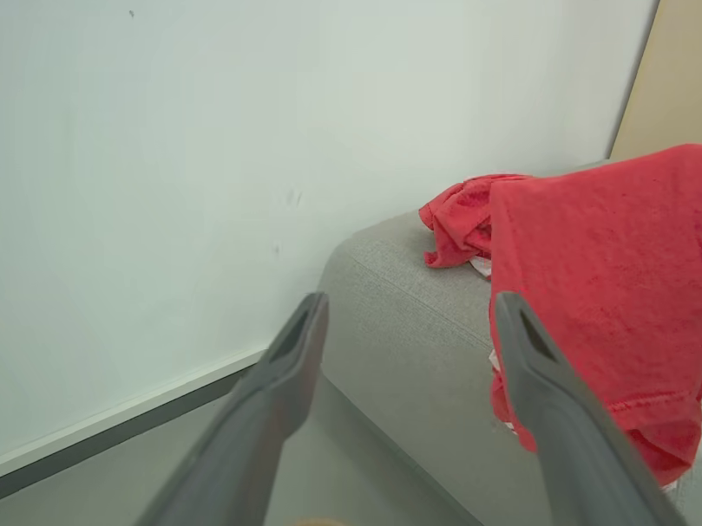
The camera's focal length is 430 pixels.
> How much greater is the camera distance to the point at (609, 3) than to the point at (21, 314) (centimeters)?
54.0
> Is it the case that the point at (388, 92) lies farther from the camera than the point at (396, 289)?
yes
> how far away is the point at (442, 227) from the camera in this shot
I need it in centimeters.
50.4
